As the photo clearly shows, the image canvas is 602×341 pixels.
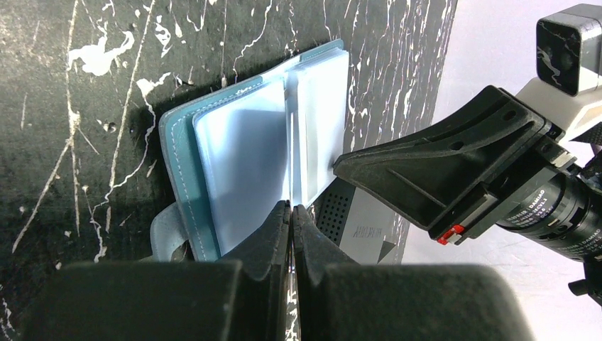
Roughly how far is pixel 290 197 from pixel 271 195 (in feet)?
0.082

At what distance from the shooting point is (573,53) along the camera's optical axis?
0.168 m

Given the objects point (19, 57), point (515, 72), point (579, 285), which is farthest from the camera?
point (515, 72)

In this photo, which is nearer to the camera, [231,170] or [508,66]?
[231,170]

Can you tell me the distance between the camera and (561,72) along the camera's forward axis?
0.182 m

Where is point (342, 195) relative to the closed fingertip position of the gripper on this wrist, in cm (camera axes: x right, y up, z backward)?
(4.2, -0.1, -11.1)

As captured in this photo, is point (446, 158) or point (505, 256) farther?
point (505, 256)

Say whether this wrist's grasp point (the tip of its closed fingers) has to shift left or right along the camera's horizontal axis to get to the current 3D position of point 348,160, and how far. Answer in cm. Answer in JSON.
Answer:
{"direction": "right", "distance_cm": 4.0}

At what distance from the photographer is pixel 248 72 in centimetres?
15.6

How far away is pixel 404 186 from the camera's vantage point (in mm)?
219

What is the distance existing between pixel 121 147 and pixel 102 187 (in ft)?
0.051

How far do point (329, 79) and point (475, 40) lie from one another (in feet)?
1.859

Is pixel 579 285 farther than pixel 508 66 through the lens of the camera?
No

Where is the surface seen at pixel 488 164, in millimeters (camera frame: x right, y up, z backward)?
(120, 6, -190)

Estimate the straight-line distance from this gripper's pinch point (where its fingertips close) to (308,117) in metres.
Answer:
0.060

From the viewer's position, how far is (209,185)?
13.1cm

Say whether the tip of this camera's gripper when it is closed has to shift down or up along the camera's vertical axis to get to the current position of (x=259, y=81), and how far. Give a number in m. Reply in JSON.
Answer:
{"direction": "up", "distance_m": 0.062}

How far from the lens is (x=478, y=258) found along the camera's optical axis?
65.0 centimetres

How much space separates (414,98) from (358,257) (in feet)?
0.928

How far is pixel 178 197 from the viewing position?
125 millimetres

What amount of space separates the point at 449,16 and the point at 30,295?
0.666 meters

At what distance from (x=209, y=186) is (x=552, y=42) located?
21.4 centimetres

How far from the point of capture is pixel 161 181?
128mm

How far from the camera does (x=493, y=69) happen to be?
1.931ft

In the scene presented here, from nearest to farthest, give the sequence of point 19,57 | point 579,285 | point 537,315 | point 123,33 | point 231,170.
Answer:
point 19,57, point 123,33, point 231,170, point 579,285, point 537,315

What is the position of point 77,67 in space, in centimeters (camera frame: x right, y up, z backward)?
(-6.7, 3.3, -9.3)

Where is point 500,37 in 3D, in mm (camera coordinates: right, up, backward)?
(390, 258, -575)
